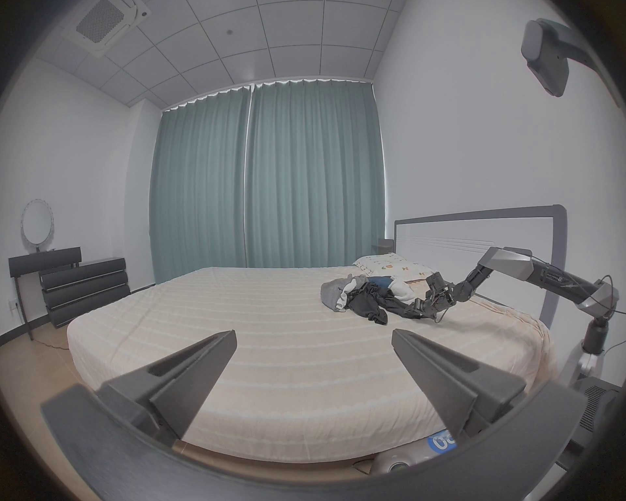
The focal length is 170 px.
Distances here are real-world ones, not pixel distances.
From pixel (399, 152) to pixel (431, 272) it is 48.0 inches.
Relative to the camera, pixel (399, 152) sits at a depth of 57.2 inches.
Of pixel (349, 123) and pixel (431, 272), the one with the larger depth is pixel (349, 123).
